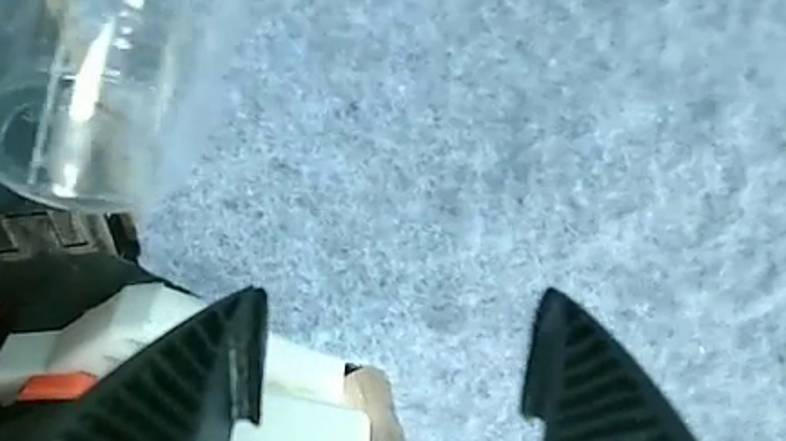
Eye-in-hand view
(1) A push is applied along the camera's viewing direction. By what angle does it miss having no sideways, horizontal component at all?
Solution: 37°.
